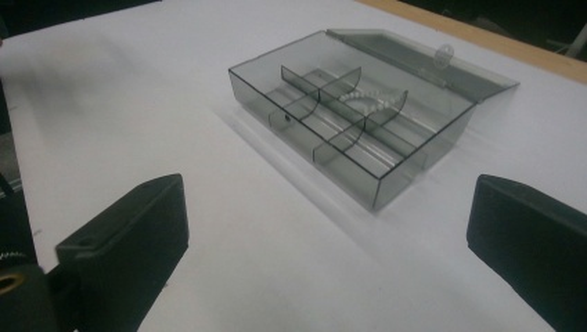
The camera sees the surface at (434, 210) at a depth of 9 in.
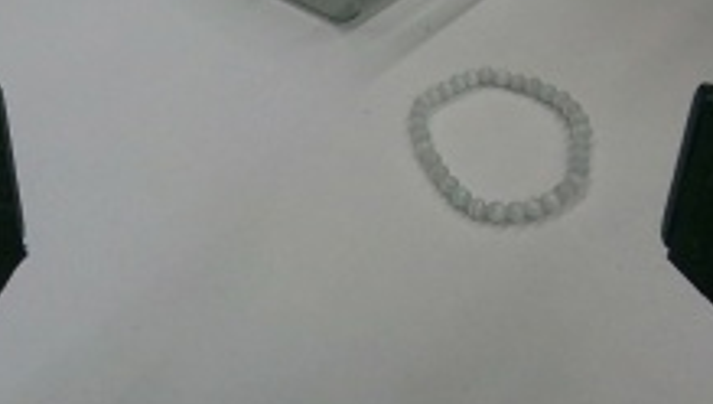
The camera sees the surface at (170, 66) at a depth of 11 in.
